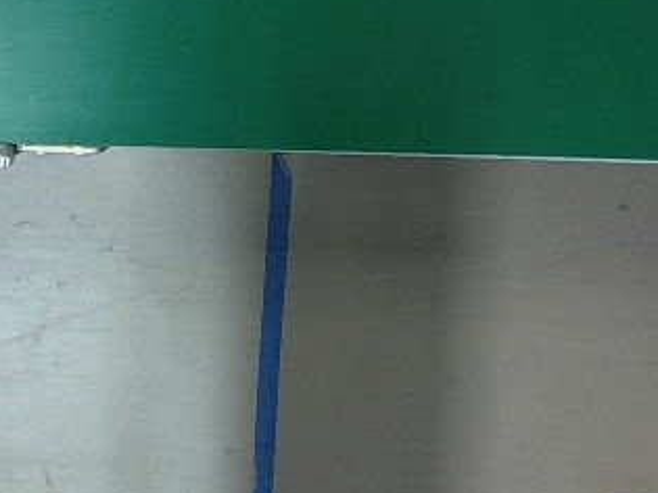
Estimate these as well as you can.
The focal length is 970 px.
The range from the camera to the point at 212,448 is 47 cm.
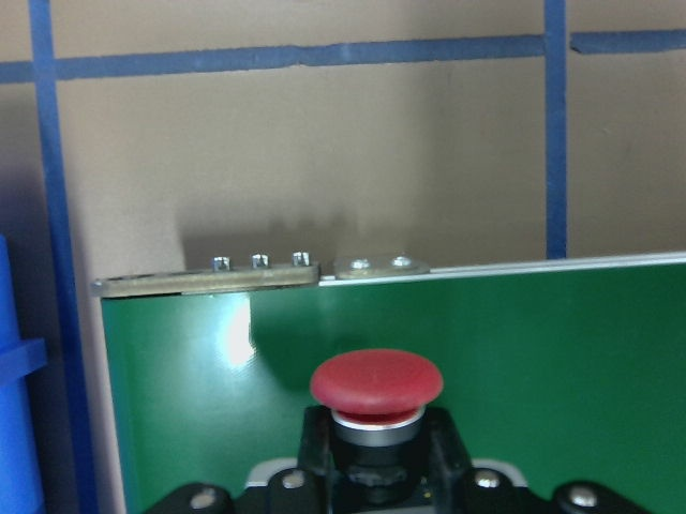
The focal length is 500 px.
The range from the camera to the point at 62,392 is 25 cm.
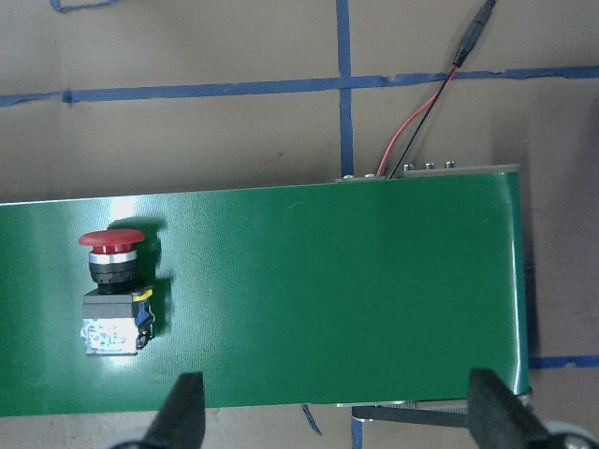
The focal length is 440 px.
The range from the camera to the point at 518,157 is 36 cm.
